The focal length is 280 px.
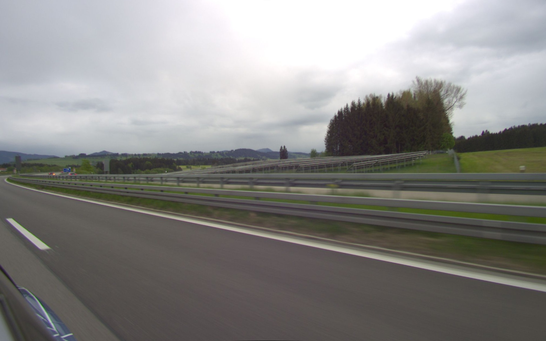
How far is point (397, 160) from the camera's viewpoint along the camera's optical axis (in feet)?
184

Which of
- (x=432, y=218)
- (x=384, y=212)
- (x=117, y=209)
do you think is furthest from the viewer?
(x=117, y=209)

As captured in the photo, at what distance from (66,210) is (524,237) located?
1498cm

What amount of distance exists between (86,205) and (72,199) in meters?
4.94

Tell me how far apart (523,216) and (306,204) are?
4592 millimetres

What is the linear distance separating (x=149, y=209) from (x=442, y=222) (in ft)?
34.5

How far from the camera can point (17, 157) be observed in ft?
222

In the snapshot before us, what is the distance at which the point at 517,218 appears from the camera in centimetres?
502

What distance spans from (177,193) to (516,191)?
11.5 metres

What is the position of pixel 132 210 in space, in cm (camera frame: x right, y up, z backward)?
(-575, -168, -1196)

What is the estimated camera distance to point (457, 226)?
4.94m

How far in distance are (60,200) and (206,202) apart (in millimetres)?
12895

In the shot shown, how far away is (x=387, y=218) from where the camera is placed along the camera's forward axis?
18.8 ft

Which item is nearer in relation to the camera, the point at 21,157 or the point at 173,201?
the point at 173,201

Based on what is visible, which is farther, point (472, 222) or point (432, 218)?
point (432, 218)

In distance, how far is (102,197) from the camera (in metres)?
16.2

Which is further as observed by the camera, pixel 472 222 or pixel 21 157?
pixel 21 157

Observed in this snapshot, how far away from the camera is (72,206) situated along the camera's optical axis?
13.8 meters

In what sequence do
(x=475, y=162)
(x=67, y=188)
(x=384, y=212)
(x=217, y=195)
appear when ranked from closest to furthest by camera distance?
(x=384, y=212) < (x=217, y=195) < (x=67, y=188) < (x=475, y=162)

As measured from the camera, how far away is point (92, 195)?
1732 centimetres

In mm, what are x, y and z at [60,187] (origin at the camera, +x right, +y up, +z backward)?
(-17566, -1459, -23992)

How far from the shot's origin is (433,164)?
2115 inches

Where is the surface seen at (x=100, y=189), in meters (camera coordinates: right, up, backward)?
(-10.26, -1.19, -17.27)
